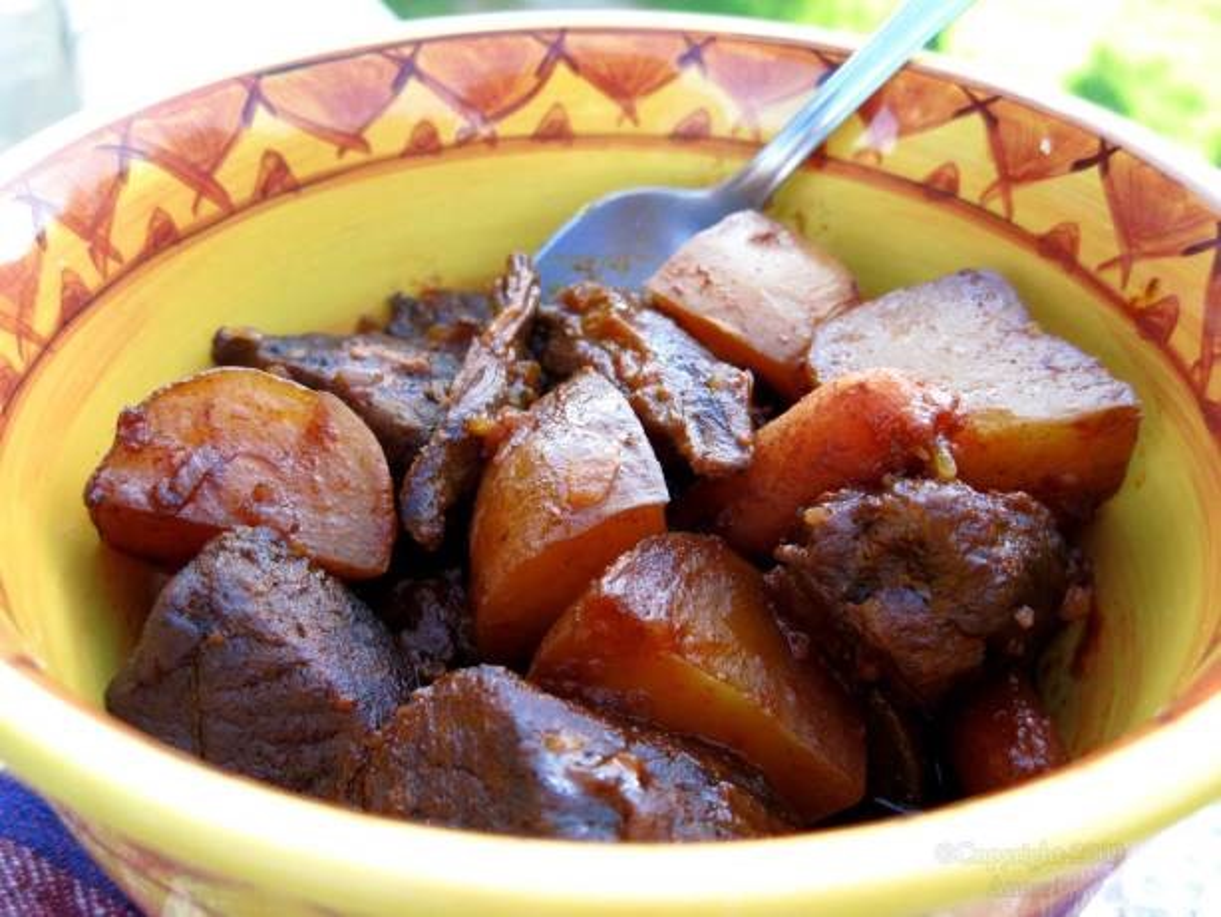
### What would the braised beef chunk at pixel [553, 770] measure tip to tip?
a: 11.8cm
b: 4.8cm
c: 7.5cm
b

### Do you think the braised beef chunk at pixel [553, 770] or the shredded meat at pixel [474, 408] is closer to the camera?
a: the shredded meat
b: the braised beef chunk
b

